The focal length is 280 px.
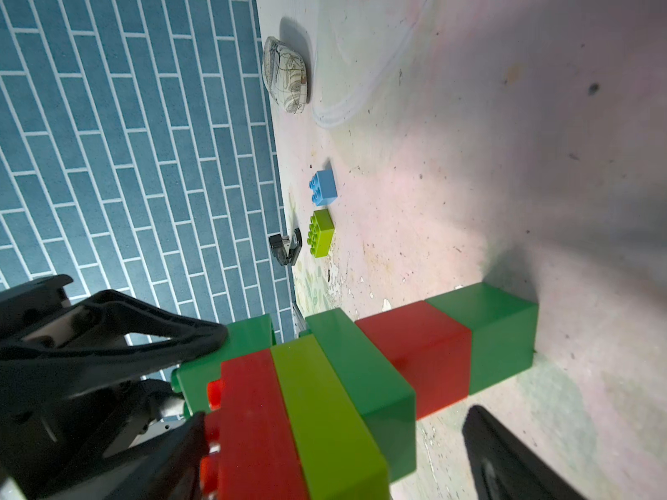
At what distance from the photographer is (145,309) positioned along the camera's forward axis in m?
0.133

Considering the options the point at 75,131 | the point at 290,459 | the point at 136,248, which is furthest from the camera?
the point at 136,248

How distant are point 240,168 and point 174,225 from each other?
0.202 meters

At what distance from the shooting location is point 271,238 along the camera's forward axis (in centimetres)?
56.2

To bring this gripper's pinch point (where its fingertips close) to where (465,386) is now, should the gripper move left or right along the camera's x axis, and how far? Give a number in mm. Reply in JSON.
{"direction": "right", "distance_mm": 56}

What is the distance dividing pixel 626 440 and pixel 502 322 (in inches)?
2.14

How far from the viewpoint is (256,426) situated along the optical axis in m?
0.077

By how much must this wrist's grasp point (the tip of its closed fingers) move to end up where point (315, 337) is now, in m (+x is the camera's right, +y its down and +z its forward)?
(-0.007, -0.020, 0.019)

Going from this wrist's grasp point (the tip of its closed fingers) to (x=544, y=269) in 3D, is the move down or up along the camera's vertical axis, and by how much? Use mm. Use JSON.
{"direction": "up", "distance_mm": 45}

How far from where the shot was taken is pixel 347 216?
0.316 metres

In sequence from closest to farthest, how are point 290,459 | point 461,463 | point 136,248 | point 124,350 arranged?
point 290,459
point 124,350
point 461,463
point 136,248

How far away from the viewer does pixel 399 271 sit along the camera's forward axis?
0.232 meters

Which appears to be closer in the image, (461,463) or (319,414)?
(319,414)

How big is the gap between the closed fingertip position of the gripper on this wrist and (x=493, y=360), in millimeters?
75

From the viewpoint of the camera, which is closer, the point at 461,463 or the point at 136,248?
the point at 461,463

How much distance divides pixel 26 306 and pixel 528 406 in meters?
0.234

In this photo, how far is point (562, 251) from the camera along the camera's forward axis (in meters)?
0.113

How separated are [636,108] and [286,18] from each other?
0.442 meters

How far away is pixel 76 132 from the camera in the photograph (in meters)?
0.565

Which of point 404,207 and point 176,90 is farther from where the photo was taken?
point 176,90

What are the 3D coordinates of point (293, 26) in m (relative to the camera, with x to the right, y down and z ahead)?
(-0.054, -0.278, 0.382)

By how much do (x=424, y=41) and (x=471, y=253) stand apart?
11.8 centimetres

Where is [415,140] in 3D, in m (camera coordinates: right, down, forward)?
(0.054, -0.067, 0.188)

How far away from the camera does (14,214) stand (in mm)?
562

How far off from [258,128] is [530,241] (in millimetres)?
674

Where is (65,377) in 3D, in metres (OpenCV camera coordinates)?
(-0.098, 0.043, 0.101)

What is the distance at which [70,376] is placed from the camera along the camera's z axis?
101 mm
